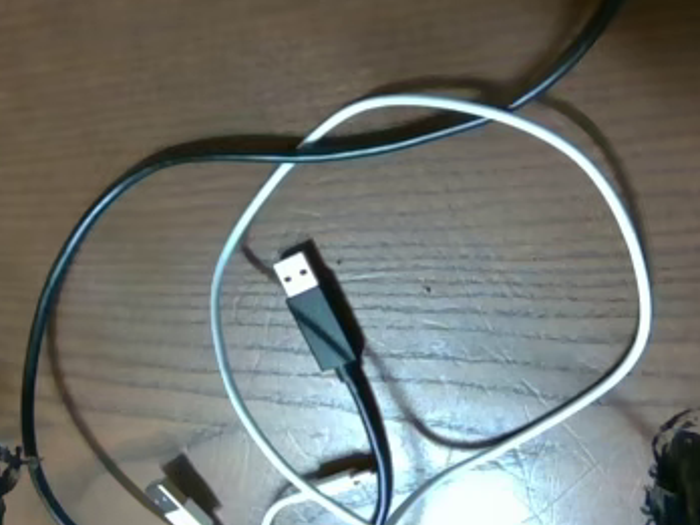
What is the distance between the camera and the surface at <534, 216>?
19.3 centimeters.

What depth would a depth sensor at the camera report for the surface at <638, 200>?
18.6 centimeters.

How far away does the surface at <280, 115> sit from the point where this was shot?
20.4 centimeters.

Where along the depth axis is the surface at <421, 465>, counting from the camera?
21.8 centimeters.

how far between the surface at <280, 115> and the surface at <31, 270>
11.5 centimeters.

